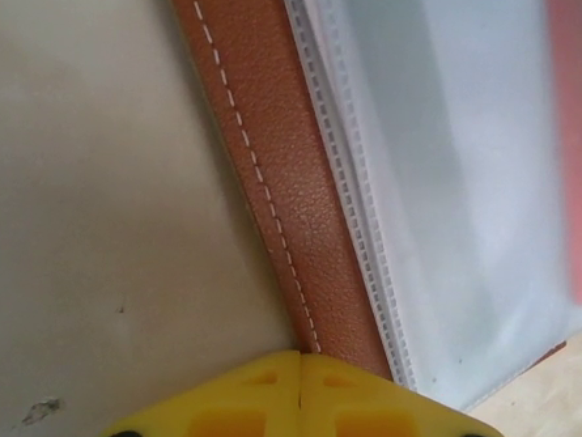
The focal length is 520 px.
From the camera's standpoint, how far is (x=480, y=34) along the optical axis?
3.12 inches

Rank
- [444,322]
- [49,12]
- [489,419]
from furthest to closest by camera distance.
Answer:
1. [489,419]
2. [444,322]
3. [49,12]

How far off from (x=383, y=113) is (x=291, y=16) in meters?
0.02

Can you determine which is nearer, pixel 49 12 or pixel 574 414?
pixel 49 12

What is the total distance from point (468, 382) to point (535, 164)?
0.146ft

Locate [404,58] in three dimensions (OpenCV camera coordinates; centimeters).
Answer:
(1.7, -2.4, 7.5)

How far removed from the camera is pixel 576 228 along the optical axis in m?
0.10

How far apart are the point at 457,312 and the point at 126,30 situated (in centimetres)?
7.3

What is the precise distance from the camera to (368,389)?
77 mm

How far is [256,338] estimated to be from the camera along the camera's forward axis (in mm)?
90

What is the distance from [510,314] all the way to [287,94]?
6.5 centimetres

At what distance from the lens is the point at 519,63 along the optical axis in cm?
8.4

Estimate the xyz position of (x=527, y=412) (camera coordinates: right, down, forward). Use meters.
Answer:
(0.059, 0.048, 0.130)

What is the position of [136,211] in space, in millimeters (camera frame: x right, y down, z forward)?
(-22, -1, 75)

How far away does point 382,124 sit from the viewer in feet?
0.25

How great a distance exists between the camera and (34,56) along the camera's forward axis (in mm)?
64

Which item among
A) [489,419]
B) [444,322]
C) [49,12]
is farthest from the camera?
[489,419]

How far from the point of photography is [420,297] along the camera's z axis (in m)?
0.09

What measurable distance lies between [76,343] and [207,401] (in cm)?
2.2

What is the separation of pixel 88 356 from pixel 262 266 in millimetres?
30

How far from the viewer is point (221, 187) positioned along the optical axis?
0.08m

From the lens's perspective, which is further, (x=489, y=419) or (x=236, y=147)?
(x=489, y=419)
